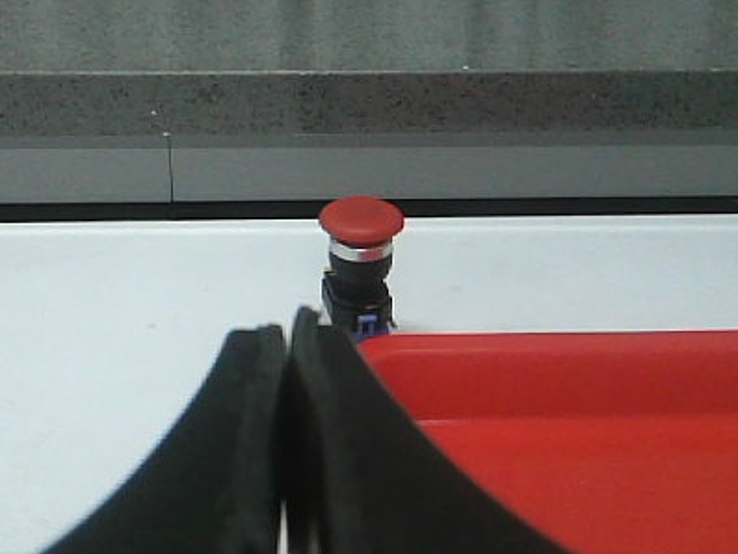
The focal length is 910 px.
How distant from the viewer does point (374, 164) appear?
1.880ft

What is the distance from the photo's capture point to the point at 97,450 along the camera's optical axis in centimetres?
38.6

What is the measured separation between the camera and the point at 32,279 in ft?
1.633

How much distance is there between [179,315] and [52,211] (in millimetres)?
151

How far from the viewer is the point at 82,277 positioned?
0.500 meters

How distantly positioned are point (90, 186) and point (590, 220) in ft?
1.032

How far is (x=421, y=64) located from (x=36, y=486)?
320 mm

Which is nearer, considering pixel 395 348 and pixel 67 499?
pixel 67 499

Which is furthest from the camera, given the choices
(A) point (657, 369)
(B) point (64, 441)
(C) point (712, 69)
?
(C) point (712, 69)

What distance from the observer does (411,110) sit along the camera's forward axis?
539 millimetres

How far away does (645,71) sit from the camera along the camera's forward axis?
54.0 centimetres

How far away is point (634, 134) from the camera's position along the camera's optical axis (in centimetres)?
57.7

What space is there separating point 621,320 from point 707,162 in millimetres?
162

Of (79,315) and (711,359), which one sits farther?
(79,315)

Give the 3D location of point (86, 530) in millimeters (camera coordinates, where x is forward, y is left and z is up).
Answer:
(71, 22, -19)

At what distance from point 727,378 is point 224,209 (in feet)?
1.002

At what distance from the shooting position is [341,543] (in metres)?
0.073

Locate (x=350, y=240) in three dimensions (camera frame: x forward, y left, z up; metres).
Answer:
(0.402, 0.008, 0.016)

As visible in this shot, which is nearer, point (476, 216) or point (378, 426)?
point (378, 426)

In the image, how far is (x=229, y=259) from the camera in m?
0.525

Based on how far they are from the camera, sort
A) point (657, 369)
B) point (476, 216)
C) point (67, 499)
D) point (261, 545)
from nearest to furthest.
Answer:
point (261, 545) → point (67, 499) → point (657, 369) → point (476, 216)

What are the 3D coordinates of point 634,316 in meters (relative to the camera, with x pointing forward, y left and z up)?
(0.493, -0.136, -0.019)

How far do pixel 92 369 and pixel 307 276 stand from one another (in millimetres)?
134
